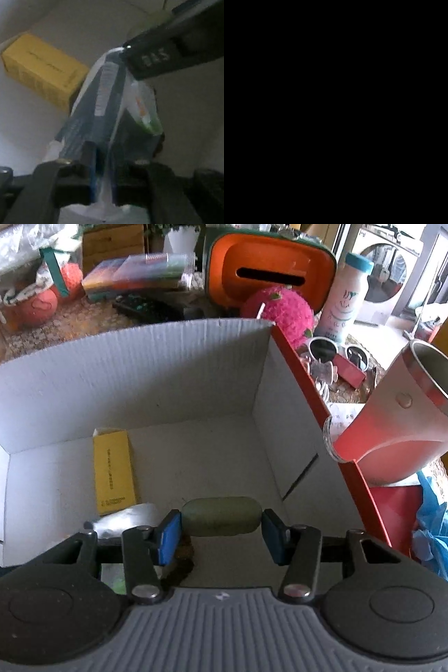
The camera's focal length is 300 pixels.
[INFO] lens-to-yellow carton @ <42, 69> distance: 22 centimetres
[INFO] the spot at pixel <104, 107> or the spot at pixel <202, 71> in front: the spot at pixel <104, 107>
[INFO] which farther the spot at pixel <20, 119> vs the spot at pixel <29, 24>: the spot at pixel <29, 24>
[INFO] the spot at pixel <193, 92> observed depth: 27 centimetres
